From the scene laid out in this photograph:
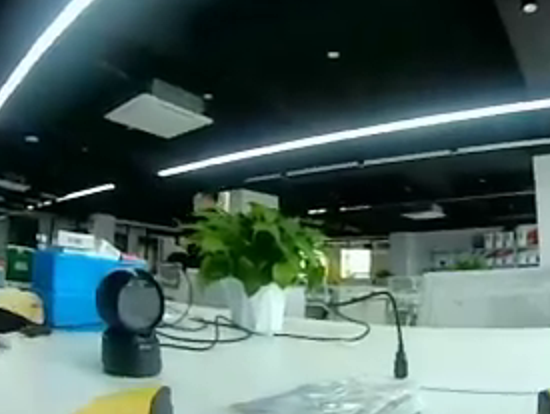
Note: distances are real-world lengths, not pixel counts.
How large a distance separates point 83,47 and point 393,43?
8.959ft

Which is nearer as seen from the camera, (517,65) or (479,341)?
(479,341)

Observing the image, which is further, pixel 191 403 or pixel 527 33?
pixel 527 33

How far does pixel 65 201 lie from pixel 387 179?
500.6 centimetres

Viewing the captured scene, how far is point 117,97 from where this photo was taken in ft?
13.97

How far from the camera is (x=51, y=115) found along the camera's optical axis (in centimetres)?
466.2

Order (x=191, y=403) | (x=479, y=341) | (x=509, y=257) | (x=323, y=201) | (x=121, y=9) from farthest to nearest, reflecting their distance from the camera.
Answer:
1. (x=323, y=201)
2. (x=509, y=257)
3. (x=121, y=9)
4. (x=479, y=341)
5. (x=191, y=403)

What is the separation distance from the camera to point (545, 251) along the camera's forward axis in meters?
4.26

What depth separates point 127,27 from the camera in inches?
123.58

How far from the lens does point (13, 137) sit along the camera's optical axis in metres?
5.29

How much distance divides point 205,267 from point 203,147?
445.7cm

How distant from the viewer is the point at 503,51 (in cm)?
288.3

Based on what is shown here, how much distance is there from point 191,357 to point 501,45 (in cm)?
327.0

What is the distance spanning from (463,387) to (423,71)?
3.40 metres

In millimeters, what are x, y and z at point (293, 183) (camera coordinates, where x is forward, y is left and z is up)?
(5457, -231, 306)

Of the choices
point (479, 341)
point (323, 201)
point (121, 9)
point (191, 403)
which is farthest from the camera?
point (323, 201)

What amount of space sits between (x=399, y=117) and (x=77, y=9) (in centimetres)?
319.2

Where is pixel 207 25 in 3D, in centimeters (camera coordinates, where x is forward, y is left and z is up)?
(310.9, 58.9, 140.5)

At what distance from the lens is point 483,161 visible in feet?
15.10

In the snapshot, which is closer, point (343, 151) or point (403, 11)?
point (403, 11)

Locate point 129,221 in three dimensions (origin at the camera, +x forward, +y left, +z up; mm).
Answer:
(5799, 2094, -205)

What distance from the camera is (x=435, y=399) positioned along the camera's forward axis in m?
0.40

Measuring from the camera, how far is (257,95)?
13.337ft
